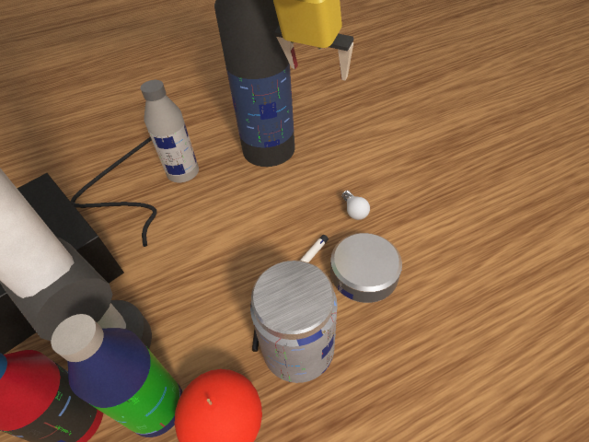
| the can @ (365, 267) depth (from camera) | 47.1 centimetres |
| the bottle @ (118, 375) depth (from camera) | 30.1 centimetres |
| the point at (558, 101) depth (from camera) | 71.2 centimetres |
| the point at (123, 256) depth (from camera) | 54.3 centimetres |
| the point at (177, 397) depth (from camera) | 39.7 centimetres |
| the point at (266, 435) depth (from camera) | 39.5 centimetres |
